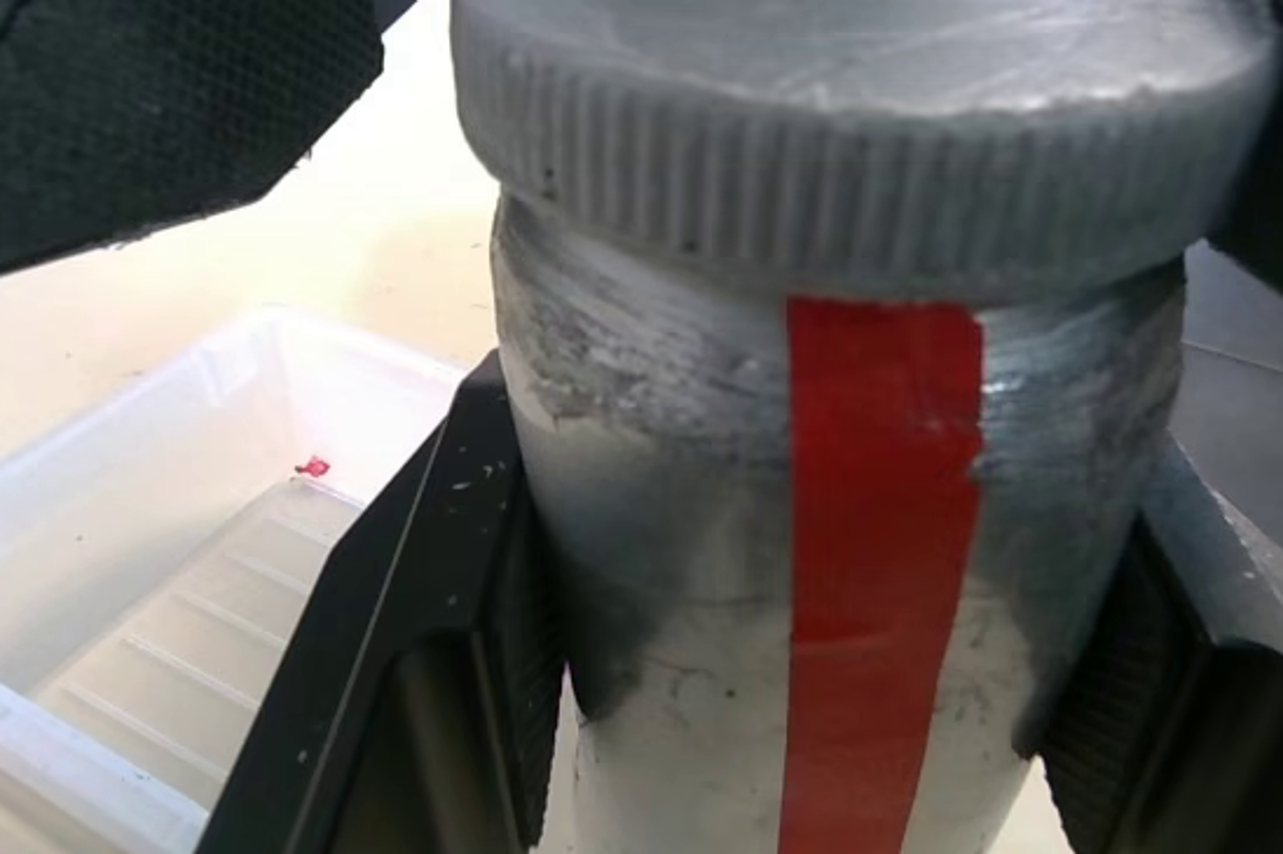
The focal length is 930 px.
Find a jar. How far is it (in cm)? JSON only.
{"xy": [865, 532], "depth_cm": 5.5}
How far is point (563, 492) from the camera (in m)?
0.062
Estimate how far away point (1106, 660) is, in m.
0.066
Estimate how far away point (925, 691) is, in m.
0.061
